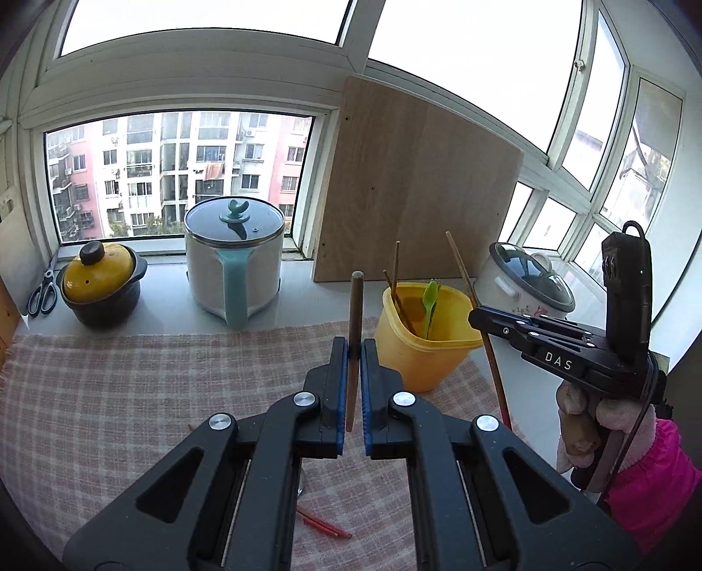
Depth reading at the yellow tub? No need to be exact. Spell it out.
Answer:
Thirty centimetres.
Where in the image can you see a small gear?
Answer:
Not in this picture.
